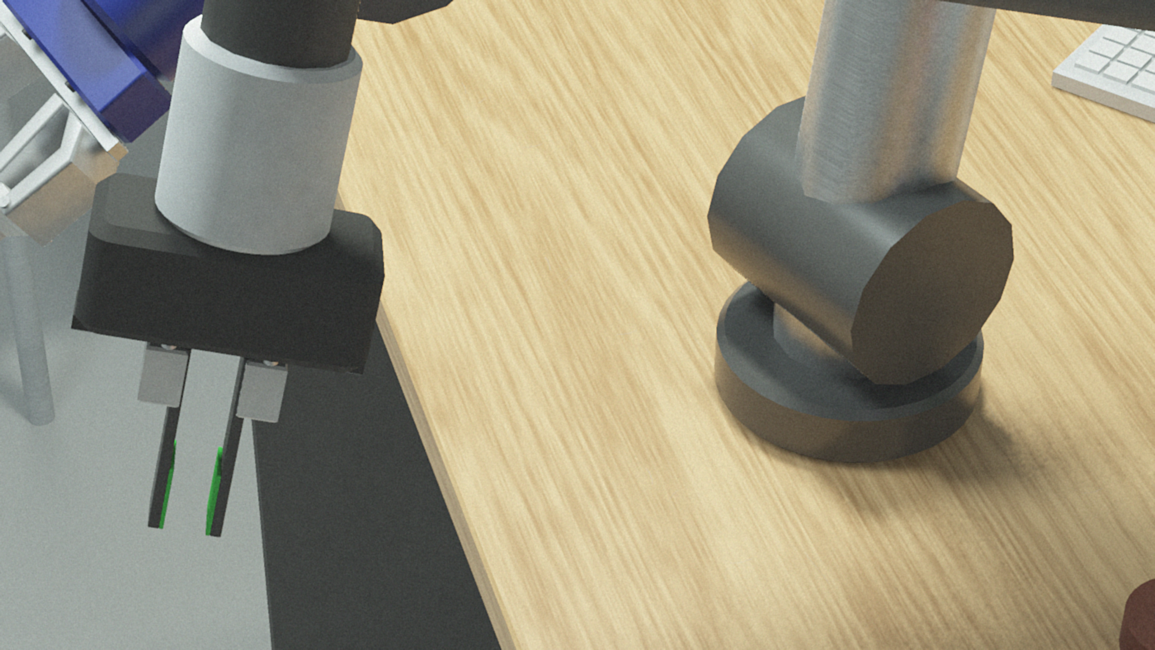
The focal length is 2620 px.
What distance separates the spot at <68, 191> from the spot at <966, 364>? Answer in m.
Straight line: 0.55 meters.
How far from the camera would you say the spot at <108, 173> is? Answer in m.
Estimated at 0.96 meters.
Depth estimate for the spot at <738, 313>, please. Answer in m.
1.37 meters.
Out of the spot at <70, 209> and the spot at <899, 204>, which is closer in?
The spot at <70, 209>, it seems.
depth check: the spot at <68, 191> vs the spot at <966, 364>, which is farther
The spot at <966, 364> lies farther out.
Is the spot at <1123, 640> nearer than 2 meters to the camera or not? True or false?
true
